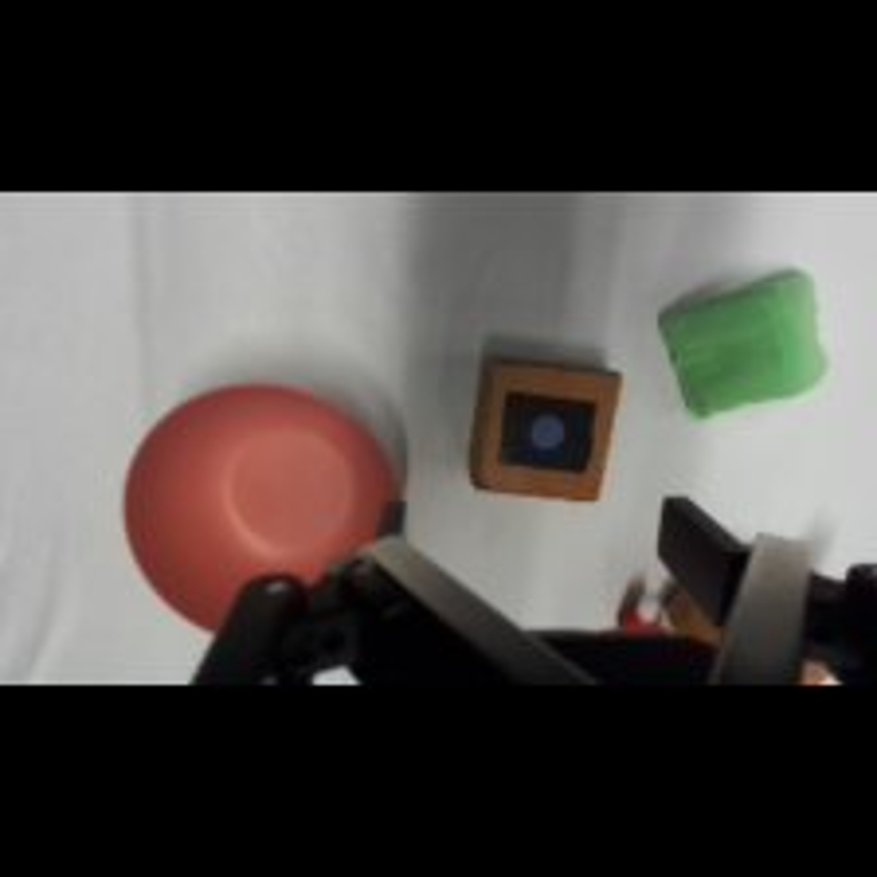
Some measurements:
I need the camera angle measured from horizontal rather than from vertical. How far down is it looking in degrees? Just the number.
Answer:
79
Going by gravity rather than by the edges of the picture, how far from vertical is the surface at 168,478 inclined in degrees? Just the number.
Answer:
26
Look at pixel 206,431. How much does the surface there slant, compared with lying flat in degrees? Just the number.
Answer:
63
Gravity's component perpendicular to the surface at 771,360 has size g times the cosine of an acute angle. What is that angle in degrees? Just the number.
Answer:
33
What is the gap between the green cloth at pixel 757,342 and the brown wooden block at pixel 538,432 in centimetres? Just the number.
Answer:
5
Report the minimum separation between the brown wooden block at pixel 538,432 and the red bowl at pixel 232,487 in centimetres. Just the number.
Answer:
5
